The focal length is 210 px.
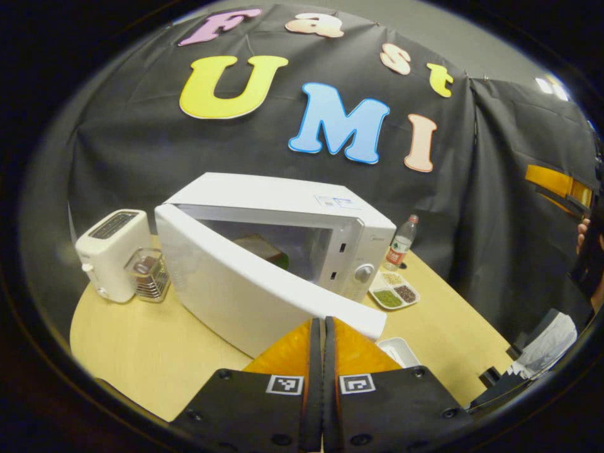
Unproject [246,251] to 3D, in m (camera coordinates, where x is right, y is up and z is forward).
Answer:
(-0.057, -0.030, 0.201)

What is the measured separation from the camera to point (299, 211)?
0.344 metres

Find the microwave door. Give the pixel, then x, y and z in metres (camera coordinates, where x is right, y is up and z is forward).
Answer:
(243,296), at (-0.061, -0.080, 0.189)

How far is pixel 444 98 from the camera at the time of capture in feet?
2.100

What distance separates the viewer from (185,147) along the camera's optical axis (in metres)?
0.523

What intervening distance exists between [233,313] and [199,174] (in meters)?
0.540

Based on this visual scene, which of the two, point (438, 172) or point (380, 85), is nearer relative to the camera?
point (380, 85)

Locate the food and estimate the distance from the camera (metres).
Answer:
(259, 248), 0.535 metres

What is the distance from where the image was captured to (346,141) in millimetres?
686

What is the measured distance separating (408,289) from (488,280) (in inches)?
27.49

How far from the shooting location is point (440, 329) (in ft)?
1.289

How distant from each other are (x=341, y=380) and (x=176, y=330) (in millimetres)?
422

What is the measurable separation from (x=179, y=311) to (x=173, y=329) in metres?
0.062

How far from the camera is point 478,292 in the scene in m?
0.723

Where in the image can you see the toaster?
[108,251]

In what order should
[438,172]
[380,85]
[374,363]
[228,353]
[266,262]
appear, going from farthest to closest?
1. [438,172]
2. [380,85]
3. [228,353]
4. [266,262]
5. [374,363]

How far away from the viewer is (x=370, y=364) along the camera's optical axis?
0.242 ft

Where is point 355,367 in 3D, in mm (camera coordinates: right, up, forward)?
(25, -79, 74)

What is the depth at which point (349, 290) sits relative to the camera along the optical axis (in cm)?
44.9

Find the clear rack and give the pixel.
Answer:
(148, 274)

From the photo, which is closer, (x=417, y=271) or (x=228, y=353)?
(x=228, y=353)
